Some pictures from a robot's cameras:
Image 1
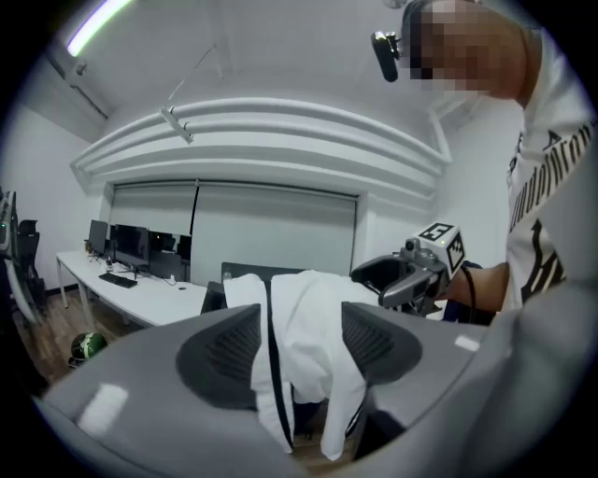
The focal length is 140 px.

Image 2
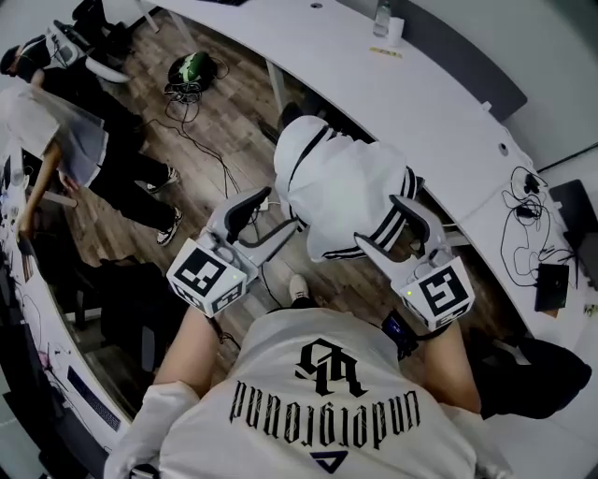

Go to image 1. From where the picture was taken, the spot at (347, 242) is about 5 feet away.
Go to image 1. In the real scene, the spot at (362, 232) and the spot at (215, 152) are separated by 5 feet, point to point.
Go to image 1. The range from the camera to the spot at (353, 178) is 4 feet.
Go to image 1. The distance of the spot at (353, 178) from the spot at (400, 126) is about 4 feet.
